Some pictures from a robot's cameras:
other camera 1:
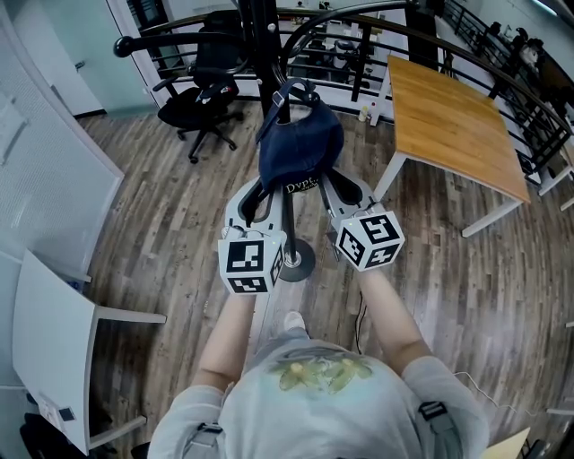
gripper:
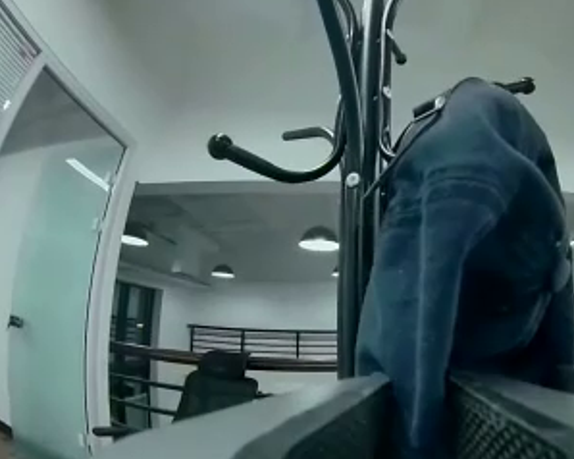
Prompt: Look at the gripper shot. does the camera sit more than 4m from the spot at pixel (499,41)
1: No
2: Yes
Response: 1

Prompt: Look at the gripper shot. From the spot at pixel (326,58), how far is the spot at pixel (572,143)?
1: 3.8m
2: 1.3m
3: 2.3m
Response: 3

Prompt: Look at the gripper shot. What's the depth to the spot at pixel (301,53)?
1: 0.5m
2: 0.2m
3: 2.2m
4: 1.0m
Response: 3

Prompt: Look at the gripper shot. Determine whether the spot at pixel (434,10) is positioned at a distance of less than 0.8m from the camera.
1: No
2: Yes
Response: 1

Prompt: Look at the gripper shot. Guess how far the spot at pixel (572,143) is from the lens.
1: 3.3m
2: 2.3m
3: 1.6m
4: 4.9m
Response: 3

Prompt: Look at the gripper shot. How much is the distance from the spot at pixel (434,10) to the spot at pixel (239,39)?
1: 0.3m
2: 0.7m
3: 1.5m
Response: 3

